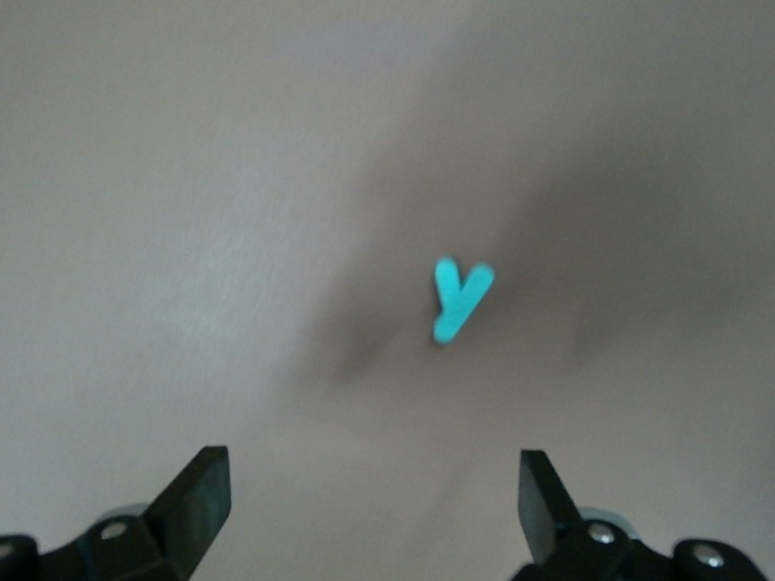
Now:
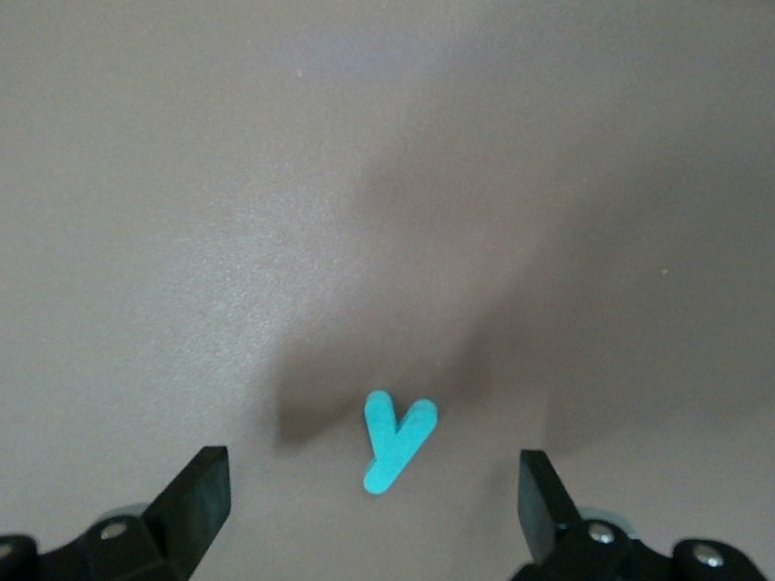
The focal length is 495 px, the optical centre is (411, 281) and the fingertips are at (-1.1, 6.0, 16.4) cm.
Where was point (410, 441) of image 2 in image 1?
[472, 295]
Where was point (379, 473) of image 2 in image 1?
[447, 323]
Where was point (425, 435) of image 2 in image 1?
[484, 289]
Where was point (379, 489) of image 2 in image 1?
[447, 337]
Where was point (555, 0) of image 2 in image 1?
out of view
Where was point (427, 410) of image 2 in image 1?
[485, 270]
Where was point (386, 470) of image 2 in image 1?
[453, 321]
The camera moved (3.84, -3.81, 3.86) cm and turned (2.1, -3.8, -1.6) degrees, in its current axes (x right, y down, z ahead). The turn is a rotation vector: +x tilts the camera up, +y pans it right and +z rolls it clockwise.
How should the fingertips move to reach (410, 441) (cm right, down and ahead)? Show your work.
In image 1: (472, 295)
Lens distortion: small
Without the rotation = (472, 295) rotated by (-2.1, 3.8, 1.6) degrees = (505, 316)
Parallax in y = 316 - 441 = -125 px
Pixels from centre = 316 - 281 = 35 px
Depth = (focal length × move down - pixels from centre × move ahead) / parallax = (495 × (-3.81) - 35 × 3.86) / (-125) = (-1885.95 - 135.1) / (-125) = -2021.05 / (-125) = 16.2 cm
Right of the camera = (x - centre x) × depth / focal length = (410 - 411) × 16.2 / 495 = 0.0 cm
Down from the camera = (y - centre y) × depth / focal length = (441 - 281) × 16.2 / 495 = 5.2 cm
From the fingertips = (right, down, depth) - fingertips = (0.0, 5.2, 16.2) - (-1.1, 6.0, 16.4) = (1.1, -0.8, -0.2) cm
Would the fingertips close on that exact spot? yes
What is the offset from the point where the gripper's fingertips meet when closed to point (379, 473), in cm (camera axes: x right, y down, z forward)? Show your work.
In image 1: (447, 323)
Lens distortion: small
Without the rotation = (447, 323) rotated by (-2.1, 3.8, 1.6) degrees = (479, 343)
Parallax in y = 343 - 473 = -130 px
Pixels from centre = 343 - 281 = 62 px
Depth = (focal length × move down - pixels from centre × move ahead) / parallax = (495 × (-3.81) - 62 × 3.86) / (-130) = (-1885.95 - 239.32) / (-130) = -2125.27 / (-130) = 16.3 cm
Right of the camera = (x - centre x) × depth / focal length = (379 - 411) × 16.3 / 495 = -1.1 cm
Down from the camera = (y - centre y) × depth / focal length = (473 - 281) × 16.3 / 495 = 6.3 cm
From the fingertips = (right, down, depth) - fingertips = (-1.1, 6.3, 16.3) - (-1.1, 6.0, 16.4) = (0.0, 0.3, -0.1) cm
Would the fingertips close on that exact spot? yes
